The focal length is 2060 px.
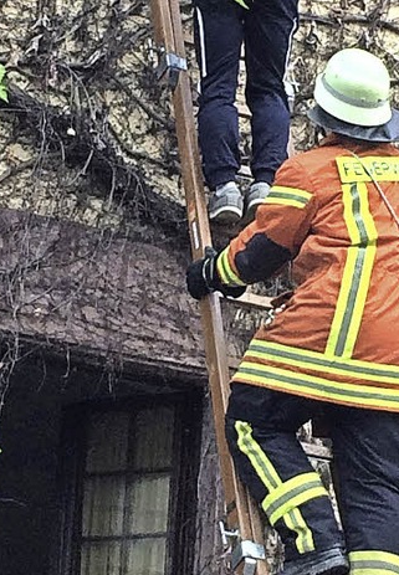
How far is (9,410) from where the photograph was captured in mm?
10515

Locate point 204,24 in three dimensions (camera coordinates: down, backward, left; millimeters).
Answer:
(-963, -7502, -18)

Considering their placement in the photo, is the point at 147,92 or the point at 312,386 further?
the point at 147,92

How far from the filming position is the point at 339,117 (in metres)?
6.82

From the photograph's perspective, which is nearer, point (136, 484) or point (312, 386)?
point (312, 386)

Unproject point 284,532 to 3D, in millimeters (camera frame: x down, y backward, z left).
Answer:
(760, -6435, -263)

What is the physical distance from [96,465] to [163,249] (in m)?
1.08

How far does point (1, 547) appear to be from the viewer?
426 inches

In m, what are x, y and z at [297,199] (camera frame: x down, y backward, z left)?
(-0.28, -6.62, -0.32)

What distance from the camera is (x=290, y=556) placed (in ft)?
21.2

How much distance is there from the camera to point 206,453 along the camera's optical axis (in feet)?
26.1

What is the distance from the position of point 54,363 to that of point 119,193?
28.7 inches

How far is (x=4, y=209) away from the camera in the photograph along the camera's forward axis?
7708 mm

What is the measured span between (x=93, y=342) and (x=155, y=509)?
0.83 meters

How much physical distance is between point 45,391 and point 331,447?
3648mm

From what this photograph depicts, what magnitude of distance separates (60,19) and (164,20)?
44 centimetres

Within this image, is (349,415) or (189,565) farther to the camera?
(189,565)

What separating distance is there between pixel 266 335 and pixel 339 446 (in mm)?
422

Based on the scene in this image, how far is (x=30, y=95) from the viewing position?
785 centimetres

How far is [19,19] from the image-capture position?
791 centimetres

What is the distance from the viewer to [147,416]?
8319mm
